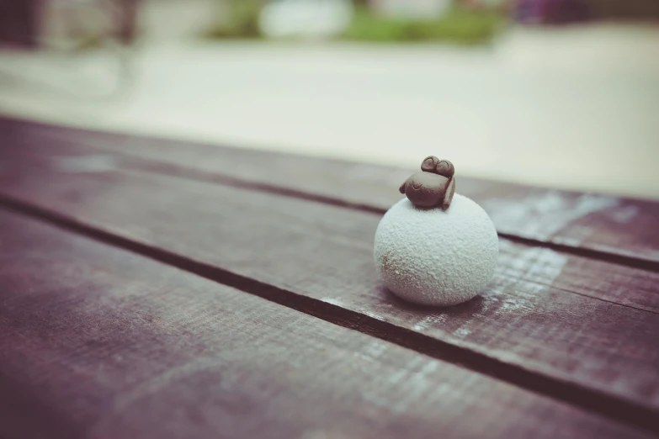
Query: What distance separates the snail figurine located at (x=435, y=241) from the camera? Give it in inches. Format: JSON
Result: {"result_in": 11.6}
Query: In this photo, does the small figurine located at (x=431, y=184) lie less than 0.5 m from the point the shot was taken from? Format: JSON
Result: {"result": true}
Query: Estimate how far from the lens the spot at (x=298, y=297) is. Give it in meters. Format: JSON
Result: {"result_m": 0.309}
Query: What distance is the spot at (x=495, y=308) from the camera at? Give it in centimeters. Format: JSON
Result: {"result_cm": 29.7}
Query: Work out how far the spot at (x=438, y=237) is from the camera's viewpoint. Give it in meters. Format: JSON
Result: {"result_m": 0.294}
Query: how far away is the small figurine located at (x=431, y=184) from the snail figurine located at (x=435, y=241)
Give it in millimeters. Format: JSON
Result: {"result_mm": 23}
